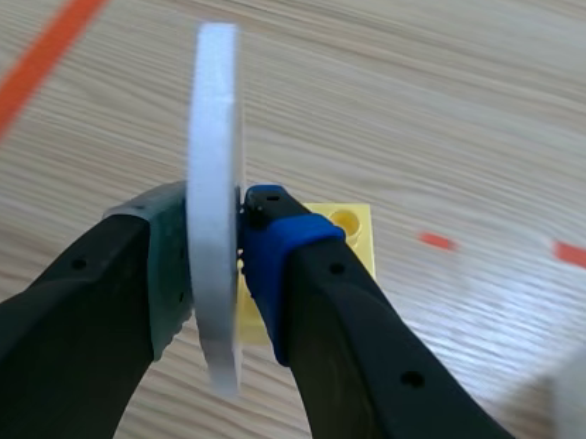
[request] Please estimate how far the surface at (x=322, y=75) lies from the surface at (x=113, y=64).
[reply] That's roughly 4.4 inches.
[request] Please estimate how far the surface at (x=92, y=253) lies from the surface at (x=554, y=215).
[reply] That's roughly 9.5 inches.
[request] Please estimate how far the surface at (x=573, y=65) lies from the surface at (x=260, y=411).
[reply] That's roughly 10.3 inches.
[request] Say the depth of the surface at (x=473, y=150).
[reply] 11.2 inches from the camera.
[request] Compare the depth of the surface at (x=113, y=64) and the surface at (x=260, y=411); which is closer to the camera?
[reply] It's the surface at (x=260, y=411).
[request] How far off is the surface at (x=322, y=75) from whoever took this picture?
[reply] About 11.7 inches from the camera.
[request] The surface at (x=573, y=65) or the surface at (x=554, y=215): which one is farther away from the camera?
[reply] The surface at (x=573, y=65) is further away.
